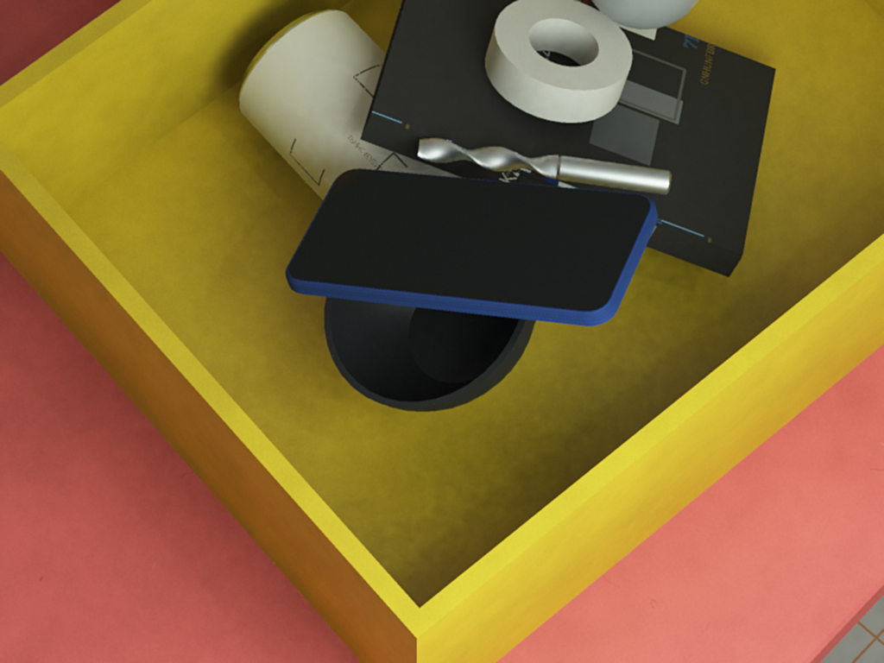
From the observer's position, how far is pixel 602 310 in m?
1.17

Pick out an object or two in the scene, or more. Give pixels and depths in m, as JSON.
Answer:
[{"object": "phone", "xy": [474, 246], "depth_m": 1.209}, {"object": "book", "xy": [651, 124], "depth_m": 1.312}]

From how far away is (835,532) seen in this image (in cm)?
128.5

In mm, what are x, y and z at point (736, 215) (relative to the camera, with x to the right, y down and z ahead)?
(130, -51, 1295)

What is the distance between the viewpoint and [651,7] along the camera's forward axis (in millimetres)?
1289

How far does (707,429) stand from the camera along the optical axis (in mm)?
1213

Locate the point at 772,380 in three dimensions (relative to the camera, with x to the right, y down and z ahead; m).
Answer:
(0.138, 0.020, 1.227)

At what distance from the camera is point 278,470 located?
1.17m

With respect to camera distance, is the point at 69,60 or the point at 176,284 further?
the point at 176,284

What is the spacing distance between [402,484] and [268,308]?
10.5cm

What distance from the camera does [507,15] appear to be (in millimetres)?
1295

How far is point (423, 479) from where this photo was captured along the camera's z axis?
1291mm

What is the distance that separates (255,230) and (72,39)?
5.58 inches

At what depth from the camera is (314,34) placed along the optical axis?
1307 millimetres

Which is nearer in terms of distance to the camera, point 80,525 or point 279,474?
point 279,474

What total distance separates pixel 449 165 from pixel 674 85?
0.12 meters

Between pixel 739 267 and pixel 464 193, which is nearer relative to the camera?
pixel 464 193

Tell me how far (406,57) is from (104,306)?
0.586 ft
